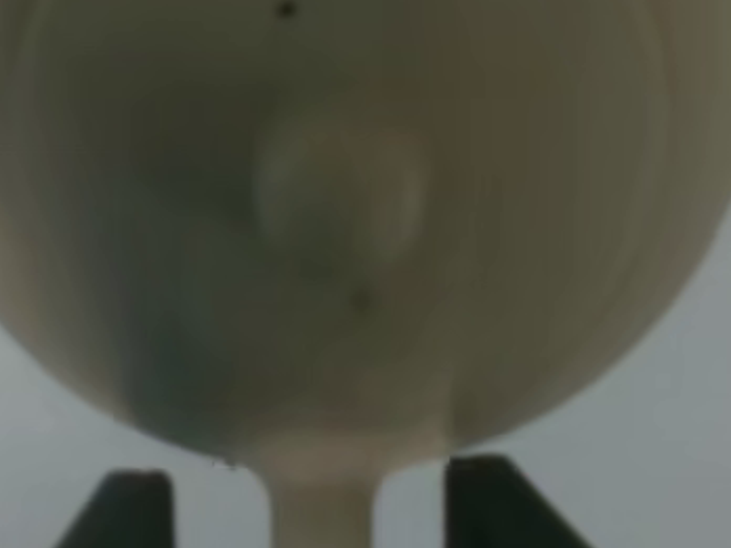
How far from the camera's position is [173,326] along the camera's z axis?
0.110 meters

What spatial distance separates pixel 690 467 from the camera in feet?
0.711

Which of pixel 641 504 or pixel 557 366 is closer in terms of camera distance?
pixel 557 366

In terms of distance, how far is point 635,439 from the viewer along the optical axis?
0.699 ft

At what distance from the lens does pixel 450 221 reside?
10.6 centimetres

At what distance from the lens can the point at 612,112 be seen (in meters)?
0.108

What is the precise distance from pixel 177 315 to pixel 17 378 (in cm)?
9.4

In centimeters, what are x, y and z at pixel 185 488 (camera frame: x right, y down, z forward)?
(-2.9, 3.5, 20.7)

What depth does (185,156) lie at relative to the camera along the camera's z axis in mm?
104

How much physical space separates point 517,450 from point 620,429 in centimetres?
1.7

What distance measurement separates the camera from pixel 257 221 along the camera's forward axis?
0.105 metres

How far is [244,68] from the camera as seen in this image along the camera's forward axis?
10.0cm

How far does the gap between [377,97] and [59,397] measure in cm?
11.3

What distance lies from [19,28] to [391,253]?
0.037m

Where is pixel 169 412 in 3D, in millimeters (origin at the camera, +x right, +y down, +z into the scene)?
(-18, 13, 116)

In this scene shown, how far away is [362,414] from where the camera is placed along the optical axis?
0.114 m

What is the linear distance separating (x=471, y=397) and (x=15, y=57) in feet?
0.163

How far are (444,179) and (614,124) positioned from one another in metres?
0.016

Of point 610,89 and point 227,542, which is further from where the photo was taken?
point 227,542

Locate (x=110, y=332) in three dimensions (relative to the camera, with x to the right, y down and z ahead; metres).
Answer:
(-0.023, 0.005, 0.113)

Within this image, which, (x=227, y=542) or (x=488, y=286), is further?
(x=227, y=542)
